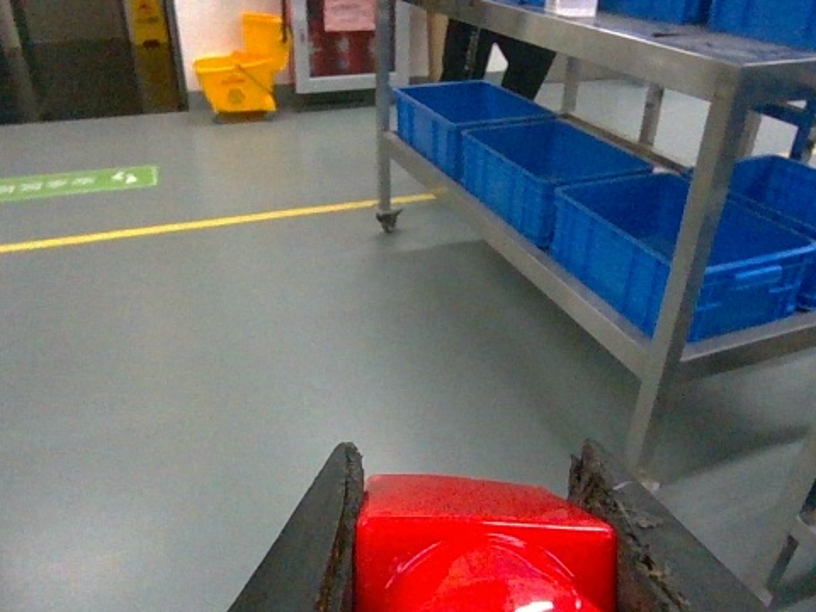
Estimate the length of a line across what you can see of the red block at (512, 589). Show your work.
Real size ≈ 3.1 cm
Edges: (356, 589), (614, 589)
Size in the image = 614 - 356 = 258 px
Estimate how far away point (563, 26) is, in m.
1.303
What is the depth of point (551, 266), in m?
1.511
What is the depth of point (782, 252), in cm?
123.9
